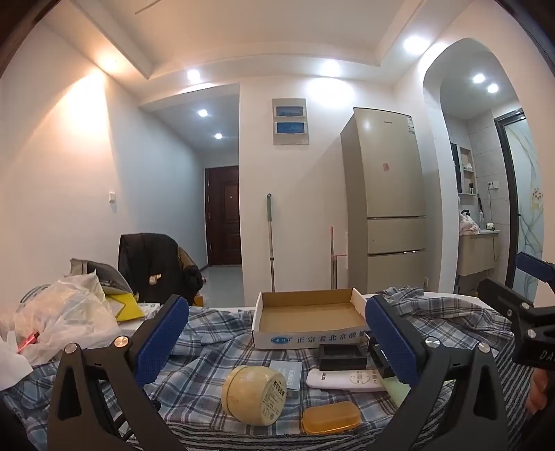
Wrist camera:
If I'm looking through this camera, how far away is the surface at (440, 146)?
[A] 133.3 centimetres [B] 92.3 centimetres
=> [A]
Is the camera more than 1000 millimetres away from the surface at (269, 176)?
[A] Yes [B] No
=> [A]
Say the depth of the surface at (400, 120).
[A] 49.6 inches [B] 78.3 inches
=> [A]
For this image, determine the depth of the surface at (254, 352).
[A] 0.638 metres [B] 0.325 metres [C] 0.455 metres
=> [B]
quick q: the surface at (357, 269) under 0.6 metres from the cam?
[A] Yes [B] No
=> [B]
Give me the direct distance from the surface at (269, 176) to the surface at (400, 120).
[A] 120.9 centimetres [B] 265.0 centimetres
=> [A]
